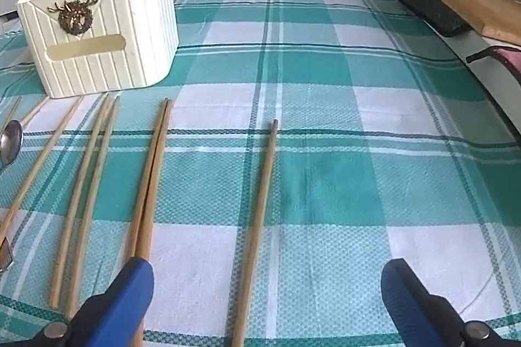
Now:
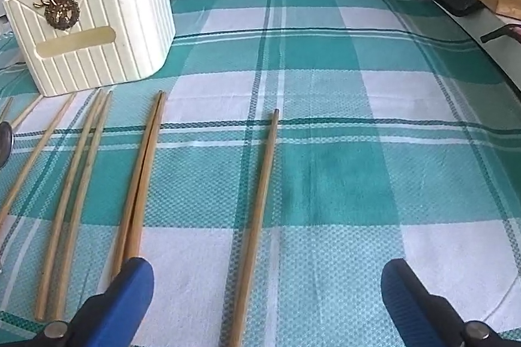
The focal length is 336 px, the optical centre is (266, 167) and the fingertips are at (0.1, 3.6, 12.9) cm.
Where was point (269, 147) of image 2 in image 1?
[269, 154]
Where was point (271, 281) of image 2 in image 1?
[272, 273]
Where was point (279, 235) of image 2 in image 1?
[279, 232]
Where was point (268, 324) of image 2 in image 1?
[269, 310]
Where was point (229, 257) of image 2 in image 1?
[234, 251]
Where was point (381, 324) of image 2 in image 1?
[369, 311]
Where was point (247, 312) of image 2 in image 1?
[251, 300]
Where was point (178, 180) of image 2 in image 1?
[185, 182]
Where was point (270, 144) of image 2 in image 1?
[270, 152]
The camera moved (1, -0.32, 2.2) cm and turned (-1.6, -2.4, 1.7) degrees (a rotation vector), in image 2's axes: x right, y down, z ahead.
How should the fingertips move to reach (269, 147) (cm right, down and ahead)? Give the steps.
In image 1: (269, 154)
Lens distortion: small
Without the rotation = (269, 154) rotated by (1.6, 2.4, -1.7) degrees = (283, 144)
Parallax in x = 283 - 269 = 14 px
Pixels from centre = 283 - 266 = 17 px
Depth = (focal length * move right - pixels from centre * move ahead) / parallax = (336 * 1 - 17 * 2.2) / 14 = (336 - 37.4) / 14 = 298.6 / 14 = 21.3 cm
Right of the camera = (x - centre x) * depth / focal length = (269 - 266) * 21.3 / 336 = 0.2 cm
Down from the camera = (y - centre y) * depth / focal length = (147 - 167) * 21.3 / 336 = -1.3 cm
Offset = (right, down, depth) - fingertips = (0.2, -1.3, 21.3) - (0.1, 3.6, 12.9) = (0.1, -4.9, 8.4) cm
Would closing now pinch that exact spot? no
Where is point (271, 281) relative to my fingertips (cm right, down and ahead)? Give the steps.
In image 1: (272, 273)
Lens distortion: small
Without the rotation = (272, 273) rotated by (1.6, 2.4, -1.7) degrees = (289, 263)
Parallax in x = 289 - 271 = 18 px
Pixels from centre = 289 - 266 = 23 px
Depth = (focal length * move right - pixels from centre * move ahead) / parallax = (336 * 1 - 23 * 2.2) / 18 = (336 - 50.6) / 18 = 285.4 / 18 = 15.9 cm
Right of the camera ~ 0.3 cm
Down from the camera ~ 5.6 cm
Offset = (right, down, depth) - fingertips = (0.3, 5.6, 15.9) - (0.1, 3.6, 12.9) = (0.2, 2.0, 3.0) cm
Would closing now pinch that exact spot? no
